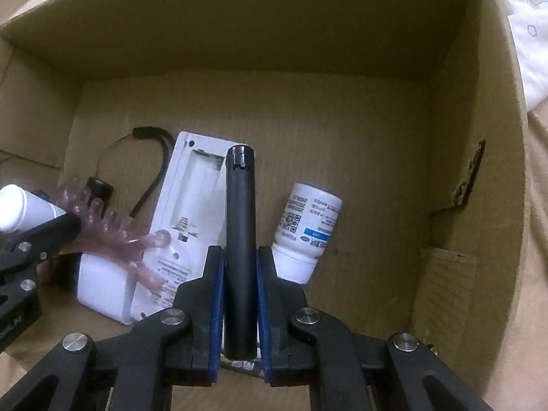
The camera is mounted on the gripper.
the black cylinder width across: 0.5 inches
